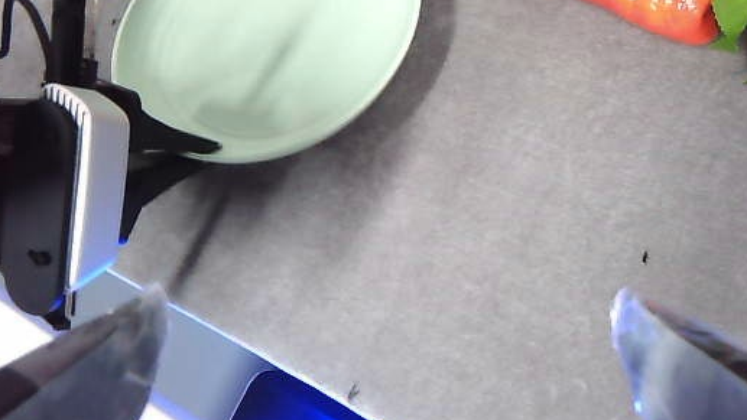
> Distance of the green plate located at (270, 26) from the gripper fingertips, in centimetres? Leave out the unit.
33.0
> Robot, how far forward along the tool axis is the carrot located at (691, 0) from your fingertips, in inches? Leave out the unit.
8.0
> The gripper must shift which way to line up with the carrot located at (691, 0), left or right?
right
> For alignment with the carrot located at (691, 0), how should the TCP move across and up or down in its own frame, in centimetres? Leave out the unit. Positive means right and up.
14.0, 4.1
